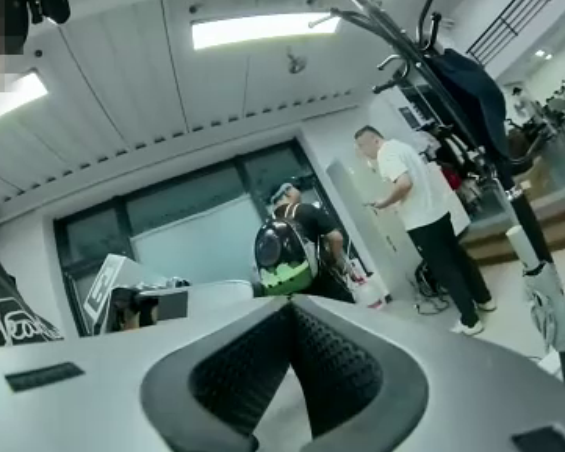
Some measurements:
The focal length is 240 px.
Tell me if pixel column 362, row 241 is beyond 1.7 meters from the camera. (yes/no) yes
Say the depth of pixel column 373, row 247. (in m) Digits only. 2.79
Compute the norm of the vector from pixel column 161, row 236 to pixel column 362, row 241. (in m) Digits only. 2.53
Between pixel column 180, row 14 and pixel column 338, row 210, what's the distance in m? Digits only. 2.76
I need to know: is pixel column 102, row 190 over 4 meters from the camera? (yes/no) no
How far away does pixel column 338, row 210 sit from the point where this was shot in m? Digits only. 3.12
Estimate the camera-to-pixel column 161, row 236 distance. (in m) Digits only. 2.82
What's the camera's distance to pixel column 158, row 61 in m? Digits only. 1.51
